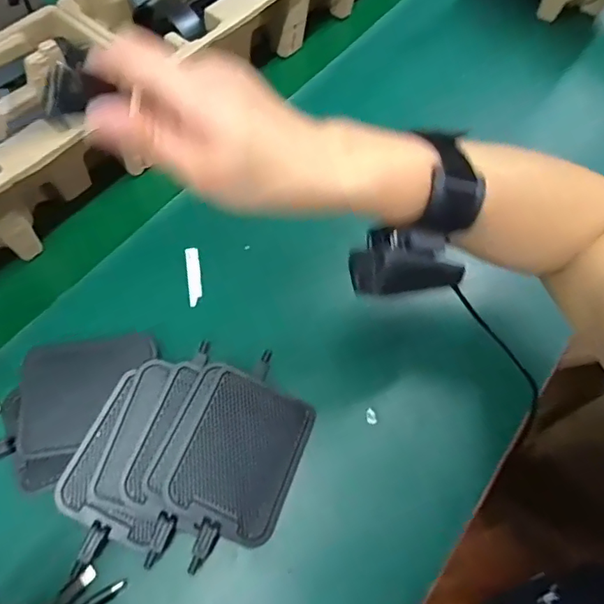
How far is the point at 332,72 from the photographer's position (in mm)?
633

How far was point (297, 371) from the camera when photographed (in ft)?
1.596

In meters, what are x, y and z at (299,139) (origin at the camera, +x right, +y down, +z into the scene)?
(-0.002, -0.081, 0.243)

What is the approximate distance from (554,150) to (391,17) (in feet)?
0.923

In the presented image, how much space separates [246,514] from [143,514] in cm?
6.8

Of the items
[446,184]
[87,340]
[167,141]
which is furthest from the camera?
[87,340]

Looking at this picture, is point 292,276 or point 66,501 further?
point 292,276

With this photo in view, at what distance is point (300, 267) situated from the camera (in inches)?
18.99

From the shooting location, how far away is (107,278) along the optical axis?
1.441 ft

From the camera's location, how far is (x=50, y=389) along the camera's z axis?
400 mm

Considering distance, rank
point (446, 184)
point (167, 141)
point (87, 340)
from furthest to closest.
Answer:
point (87, 340)
point (446, 184)
point (167, 141)

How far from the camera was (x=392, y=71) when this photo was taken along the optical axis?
0.649m

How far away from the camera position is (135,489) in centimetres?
35.6

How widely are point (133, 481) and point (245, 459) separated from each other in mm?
76

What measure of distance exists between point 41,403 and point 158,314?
115 mm

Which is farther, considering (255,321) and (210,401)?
(255,321)

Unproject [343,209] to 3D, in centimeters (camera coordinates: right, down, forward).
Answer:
(2.1, -4.8, 25.5)

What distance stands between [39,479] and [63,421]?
0.138 ft

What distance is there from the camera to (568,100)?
0.646 m

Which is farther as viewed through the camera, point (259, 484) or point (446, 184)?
point (259, 484)

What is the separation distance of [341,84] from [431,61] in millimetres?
121

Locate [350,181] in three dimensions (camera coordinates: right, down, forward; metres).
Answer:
(0.024, -0.060, 0.243)

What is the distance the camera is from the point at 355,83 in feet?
2.126
